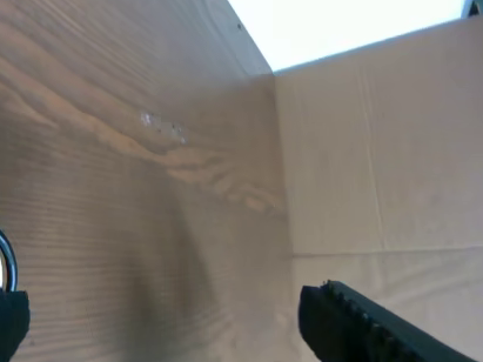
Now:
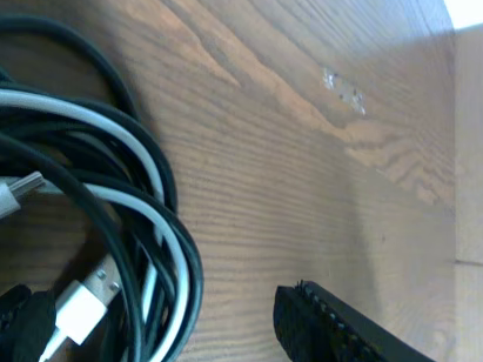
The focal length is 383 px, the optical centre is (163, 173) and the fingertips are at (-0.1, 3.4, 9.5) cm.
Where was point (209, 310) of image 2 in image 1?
[41, 298]
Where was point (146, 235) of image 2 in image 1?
out of view
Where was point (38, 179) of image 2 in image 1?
out of view
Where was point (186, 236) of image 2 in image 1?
[2, 236]
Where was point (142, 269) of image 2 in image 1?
out of view
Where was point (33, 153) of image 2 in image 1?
out of view
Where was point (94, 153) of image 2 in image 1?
out of view
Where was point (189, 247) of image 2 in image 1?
[5, 243]
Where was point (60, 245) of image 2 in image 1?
out of view
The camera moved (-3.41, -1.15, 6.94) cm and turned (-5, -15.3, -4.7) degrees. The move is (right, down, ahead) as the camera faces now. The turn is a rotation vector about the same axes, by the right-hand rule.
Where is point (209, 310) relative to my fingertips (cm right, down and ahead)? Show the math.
In image 1: (41, 298)
Lens distortion: small
Corrected for the turn = (41, 298) rotated by (5, 15.3, 4.7) degrees = (141, 251)
Parallax in x = 141 - 209 = -68 px
Pixels from centre = 141 - 163 = -22 px
Depth = (focal length * move right - pixels from centre * move ahead) / parallax = (383 * (-3.41) - (-22) * 6.94) / (-68) = (-1306.03 - (-152.68)) / (-68) = -1153.35 / (-68) = 17.0 cm
Right of the camera = (x - centre x) * depth / focal length = (209 - 163) * 17.0 / 383 = 2.0 cm
Down from the camera = (y - centre y) * depth / focal length = (310 - 173) * 17.0 / 383 = 6.1 cm
From the fingertips = (right, down, depth) - fingertips = (2.0, 6.1, 17.0) - (-0.1, 3.4, 9.5) = (2.1, 2.7, 7.5) cm
Between the fingers? no
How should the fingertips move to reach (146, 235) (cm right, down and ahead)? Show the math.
In image 1: out of view, so can't triangulate
Estimated depth: about 11.5 cm
Right of the camera = (x - centre x) * depth / focal length = (146 - 163) * 11.5 / 383 = -0.5 cm
Down from the camera = (y - centre y) * depth / focal length = (235 - 173) * 11.5 / 383 = 1.9 cm
From the fingertips = (right, down, depth) - fingertips = (-0.5, 1.9, 11.5) - (-0.1, 3.4, 9.5) = (-0.4, -1.5, 2.0) cm
Between the fingers? no
